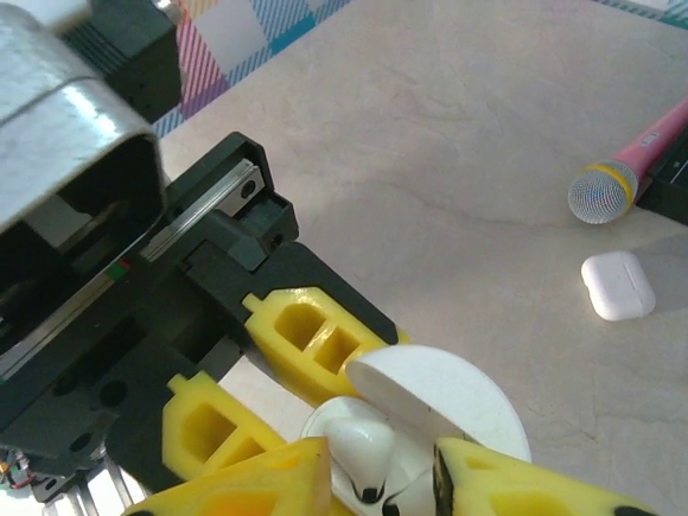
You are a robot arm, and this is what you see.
(1) Were the wrist camera rolled upside down about its lens axis, would the earbud near column 362, row 444 show up to the right or left of the microphone?
(1) left
(2) right
Solution: 2
(2) A vertical partition drawn in the image halfway between the earbud near column 362, row 444 and the microphone splits the picture in two. Which part holds the microphone: left or right?
(1) right
(2) left
Solution: 1
(3) Imagine walking toward the camera from a point far beyond both objects along its line of sight. Which would you reach second, the microphone or the earbud near column 362, row 444?
(1) the earbud
(2) the microphone
Solution: 1
(4) If someone wrongly assumed the microphone and the earbud near column 362, row 444 were equally far from the camera, would they overestimate or underestimate how big the microphone is compared with the earbud near column 362, row 444?
(1) underestimate
(2) overestimate
Solution: 1
